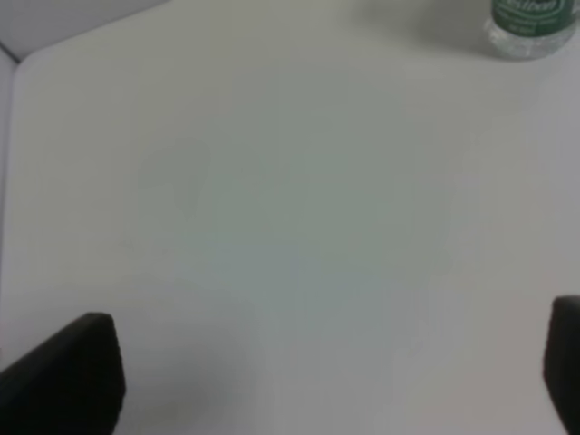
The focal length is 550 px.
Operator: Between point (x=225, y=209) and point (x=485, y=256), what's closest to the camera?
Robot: Point (x=485, y=256).
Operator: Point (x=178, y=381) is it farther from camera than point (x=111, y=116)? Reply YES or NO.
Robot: NO.
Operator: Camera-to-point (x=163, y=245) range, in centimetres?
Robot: 38.4 cm.
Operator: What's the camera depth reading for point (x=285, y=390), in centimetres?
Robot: 31.4 cm.
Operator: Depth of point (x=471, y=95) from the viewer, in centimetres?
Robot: 36.8 cm.
